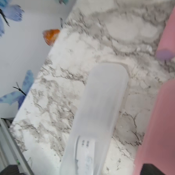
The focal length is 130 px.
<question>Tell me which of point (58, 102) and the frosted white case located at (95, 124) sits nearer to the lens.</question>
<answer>the frosted white case located at (95, 124)</answer>
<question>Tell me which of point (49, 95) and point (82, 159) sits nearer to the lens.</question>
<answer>point (82, 159)</answer>
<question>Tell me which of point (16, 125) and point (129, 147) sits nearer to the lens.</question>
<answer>point (129, 147)</answer>
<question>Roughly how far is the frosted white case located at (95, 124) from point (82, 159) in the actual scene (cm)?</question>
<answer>6.4 cm</answer>
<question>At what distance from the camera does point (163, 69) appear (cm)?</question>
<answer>21.7 cm</answer>
